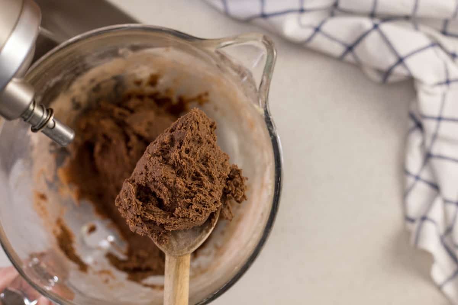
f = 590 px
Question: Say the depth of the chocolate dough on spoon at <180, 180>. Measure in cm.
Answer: About 39.8 centimetres.

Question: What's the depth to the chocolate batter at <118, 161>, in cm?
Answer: About 49.1 centimetres.

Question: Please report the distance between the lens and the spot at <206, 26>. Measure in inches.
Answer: About 21.2 inches.

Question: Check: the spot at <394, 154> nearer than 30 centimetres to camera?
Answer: No.

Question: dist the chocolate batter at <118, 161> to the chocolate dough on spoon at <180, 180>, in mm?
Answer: About 110 millimetres.

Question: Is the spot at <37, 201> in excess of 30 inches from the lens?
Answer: No.

